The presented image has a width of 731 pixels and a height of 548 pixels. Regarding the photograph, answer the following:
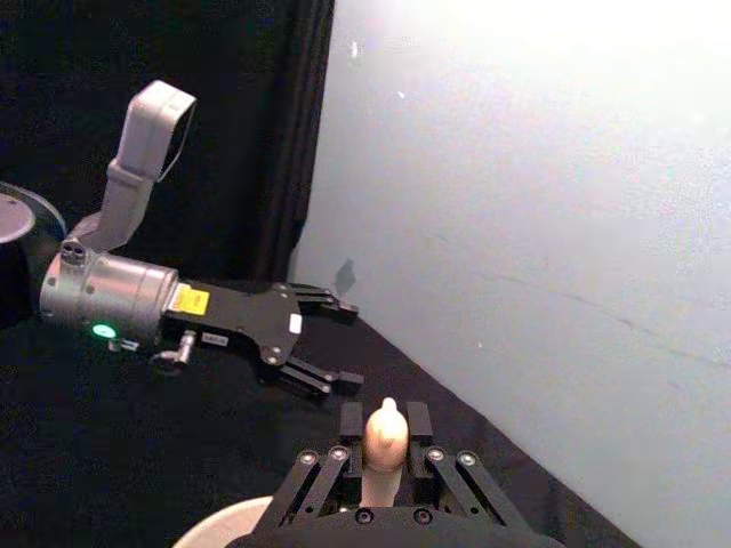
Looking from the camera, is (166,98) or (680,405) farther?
(680,405)

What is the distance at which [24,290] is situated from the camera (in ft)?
0.944

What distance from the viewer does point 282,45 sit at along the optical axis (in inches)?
35.09

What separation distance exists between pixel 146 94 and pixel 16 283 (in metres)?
0.156

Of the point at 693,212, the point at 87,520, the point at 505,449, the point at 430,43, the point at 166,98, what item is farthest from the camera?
the point at 430,43

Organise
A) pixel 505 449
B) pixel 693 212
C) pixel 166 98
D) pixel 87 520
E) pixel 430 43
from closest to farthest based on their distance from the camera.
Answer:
pixel 166 98
pixel 87 520
pixel 693 212
pixel 505 449
pixel 430 43

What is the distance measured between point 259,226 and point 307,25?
1.345 ft

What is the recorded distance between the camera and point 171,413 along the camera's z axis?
1.372 feet

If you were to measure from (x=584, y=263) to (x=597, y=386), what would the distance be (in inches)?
4.77

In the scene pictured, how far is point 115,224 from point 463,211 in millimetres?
426

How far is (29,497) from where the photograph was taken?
307 mm

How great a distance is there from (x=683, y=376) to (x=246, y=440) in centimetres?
38.2

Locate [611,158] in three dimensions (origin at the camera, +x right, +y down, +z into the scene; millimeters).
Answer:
(238, -112, 428)

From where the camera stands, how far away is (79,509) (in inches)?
12.01

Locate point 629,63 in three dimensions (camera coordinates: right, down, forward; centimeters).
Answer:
(24.9, -19.7, 41.6)

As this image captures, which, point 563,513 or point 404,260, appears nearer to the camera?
point 563,513

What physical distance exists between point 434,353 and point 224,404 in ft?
0.968

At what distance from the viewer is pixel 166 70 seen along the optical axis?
0.802 m

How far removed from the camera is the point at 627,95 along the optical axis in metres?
0.417

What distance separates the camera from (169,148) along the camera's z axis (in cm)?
23.8

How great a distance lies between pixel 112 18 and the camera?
2.420 ft

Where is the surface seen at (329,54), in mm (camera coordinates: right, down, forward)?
(-68, -444, 902)

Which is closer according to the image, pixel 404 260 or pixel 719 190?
pixel 719 190
